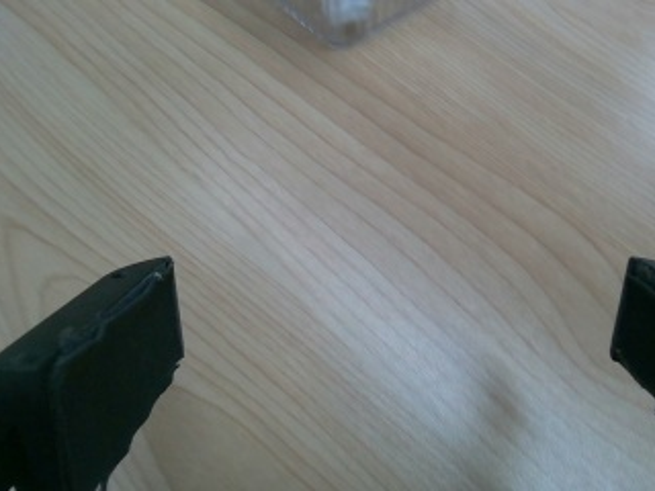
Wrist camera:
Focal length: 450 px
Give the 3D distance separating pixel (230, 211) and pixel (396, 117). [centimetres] roughly 7.4 cm
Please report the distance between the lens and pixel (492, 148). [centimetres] roughly 16.7 cm
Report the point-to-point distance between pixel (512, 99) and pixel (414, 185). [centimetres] roughly 6.0 cm
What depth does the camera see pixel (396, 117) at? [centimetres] roughly 17.5 cm
